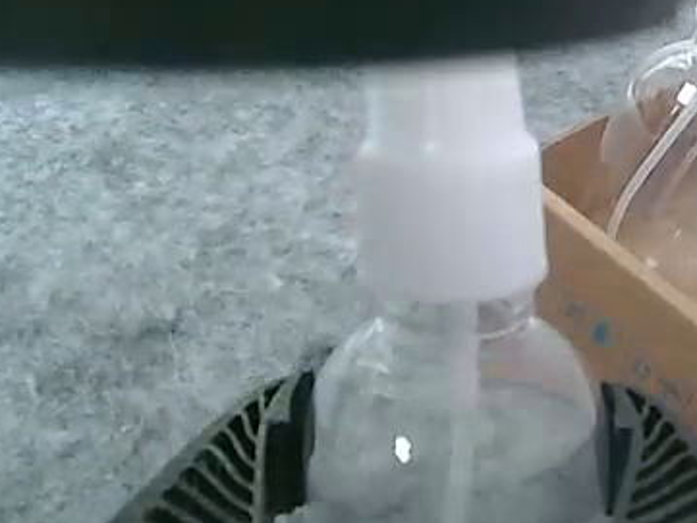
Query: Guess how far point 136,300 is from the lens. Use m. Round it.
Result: 0.27
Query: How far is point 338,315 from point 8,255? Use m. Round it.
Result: 0.10
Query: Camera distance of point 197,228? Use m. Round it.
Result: 0.29
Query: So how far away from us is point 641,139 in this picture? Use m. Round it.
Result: 0.22
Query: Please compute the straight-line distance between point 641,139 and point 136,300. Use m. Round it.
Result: 0.15
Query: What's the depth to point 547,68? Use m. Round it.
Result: 0.40
